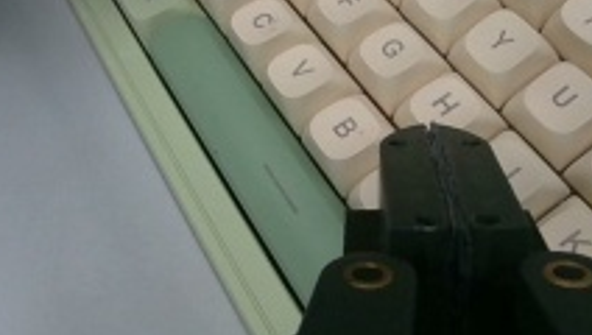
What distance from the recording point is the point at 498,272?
73 millimetres

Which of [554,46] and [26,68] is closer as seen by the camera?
[554,46]

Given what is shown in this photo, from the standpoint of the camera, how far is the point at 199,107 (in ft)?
0.46

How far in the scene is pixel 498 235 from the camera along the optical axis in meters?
0.07

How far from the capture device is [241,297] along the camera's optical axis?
0.12 meters

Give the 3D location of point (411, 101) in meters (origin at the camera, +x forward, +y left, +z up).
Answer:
(0.122, -0.024, 0.013)

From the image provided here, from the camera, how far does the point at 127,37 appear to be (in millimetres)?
163

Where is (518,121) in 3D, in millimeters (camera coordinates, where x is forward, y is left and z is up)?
(117, -45, 9)

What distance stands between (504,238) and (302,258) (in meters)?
0.05

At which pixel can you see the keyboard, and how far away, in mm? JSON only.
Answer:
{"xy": [565, 40], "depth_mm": 118}

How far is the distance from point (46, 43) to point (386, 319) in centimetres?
17.7

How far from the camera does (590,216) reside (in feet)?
0.34

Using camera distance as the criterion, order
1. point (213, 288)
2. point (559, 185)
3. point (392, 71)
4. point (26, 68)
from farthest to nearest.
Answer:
point (26, 68) → point (213, 288) → point (392, 71) → point (559, 185)

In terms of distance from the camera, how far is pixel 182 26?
0.15 m

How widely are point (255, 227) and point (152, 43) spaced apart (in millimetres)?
59

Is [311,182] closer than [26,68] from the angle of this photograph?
Yes

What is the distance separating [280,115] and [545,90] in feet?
0.19

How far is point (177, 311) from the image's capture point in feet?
0.49
